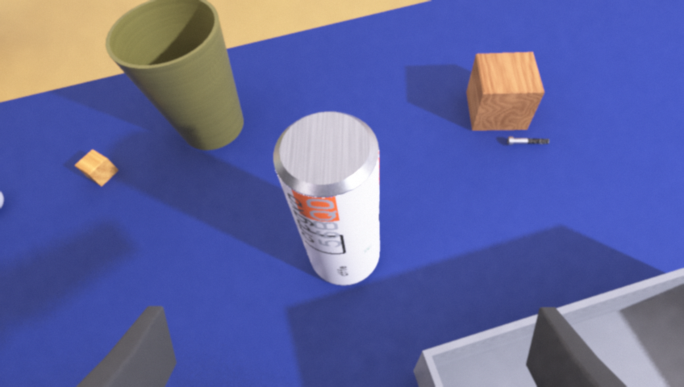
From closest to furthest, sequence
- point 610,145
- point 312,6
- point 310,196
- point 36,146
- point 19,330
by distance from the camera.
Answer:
1. point 310,196
2. point 19,330
3. point 610,145
4. point 36,146
5. point 312,6

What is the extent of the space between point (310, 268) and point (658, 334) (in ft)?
0.78

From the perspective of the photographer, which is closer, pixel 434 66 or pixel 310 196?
pixel 310 196

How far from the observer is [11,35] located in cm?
199.8

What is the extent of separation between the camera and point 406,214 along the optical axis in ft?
1.08

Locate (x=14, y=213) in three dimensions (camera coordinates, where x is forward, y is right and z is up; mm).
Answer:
(359, -289, -17)

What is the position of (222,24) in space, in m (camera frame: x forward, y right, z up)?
(1.907, -0.561, 0.792)

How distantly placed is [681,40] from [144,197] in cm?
53.5

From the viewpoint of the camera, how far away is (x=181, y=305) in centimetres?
30.3

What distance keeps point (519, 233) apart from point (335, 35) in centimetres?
28.6

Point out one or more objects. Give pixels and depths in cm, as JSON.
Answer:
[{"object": "block", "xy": [503, 91], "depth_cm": 32.5}, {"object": "cup", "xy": [185, 80], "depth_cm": 29.8}, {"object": "can", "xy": [333, 192], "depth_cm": 18.9}, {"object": "bolt", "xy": [526, 141], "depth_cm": 34.9}]

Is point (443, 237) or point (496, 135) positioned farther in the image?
point (496, 135)

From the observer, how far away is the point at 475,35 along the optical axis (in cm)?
43.3

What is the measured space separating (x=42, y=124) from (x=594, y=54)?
560mm

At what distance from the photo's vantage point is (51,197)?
36.5 cm

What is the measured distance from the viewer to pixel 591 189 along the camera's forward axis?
326 millimetres

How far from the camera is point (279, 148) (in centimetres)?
20.2

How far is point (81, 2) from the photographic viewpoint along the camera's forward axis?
2.10 m
